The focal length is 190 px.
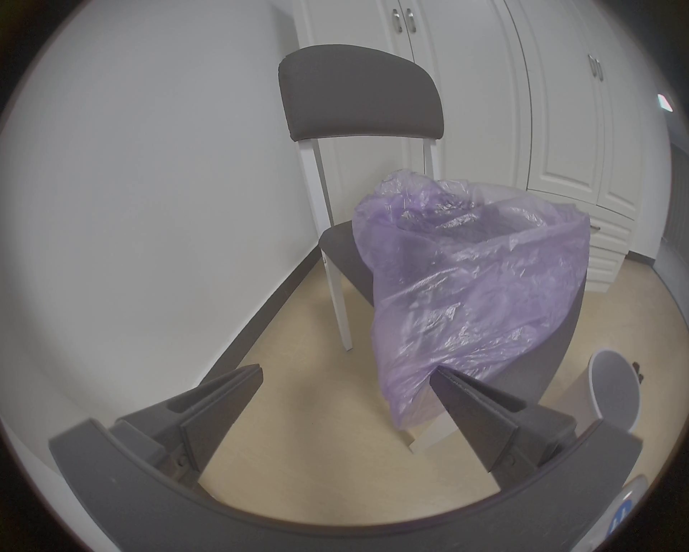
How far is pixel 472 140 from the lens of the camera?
0.46 m

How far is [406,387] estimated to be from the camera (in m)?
0.08

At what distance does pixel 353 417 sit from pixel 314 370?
198 millimetres

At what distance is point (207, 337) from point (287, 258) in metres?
0.50

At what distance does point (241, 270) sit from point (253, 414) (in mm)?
485

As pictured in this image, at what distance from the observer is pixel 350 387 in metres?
0.50

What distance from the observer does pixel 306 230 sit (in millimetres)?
994

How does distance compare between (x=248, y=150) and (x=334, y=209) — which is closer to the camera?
(x=248, y=150)

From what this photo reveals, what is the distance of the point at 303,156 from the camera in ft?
0.97

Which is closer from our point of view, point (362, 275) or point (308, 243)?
point (362, 275)

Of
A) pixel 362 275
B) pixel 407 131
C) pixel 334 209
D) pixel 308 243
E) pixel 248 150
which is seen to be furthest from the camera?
pixel 308 243

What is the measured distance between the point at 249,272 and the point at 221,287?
13.2 centimetres

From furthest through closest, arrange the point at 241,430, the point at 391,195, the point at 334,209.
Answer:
the point at 334,209 → the point at 241,430 → the point at 391,195

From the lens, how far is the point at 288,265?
2.887 ft

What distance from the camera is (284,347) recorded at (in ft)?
2.15

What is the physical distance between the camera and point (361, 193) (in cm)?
71.5

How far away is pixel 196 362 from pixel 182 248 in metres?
0.35

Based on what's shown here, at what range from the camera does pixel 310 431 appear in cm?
40.6

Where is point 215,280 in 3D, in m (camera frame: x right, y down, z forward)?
(-0.416, 0.012, 0.527)

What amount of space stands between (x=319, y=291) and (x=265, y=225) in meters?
0.40

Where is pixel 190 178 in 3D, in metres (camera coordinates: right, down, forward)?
(-0.443, -0.284, 0.397)

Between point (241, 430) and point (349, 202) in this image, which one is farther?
point (349, 202)

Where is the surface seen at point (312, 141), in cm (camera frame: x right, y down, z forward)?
(-5.9, -24.6, 29.0)
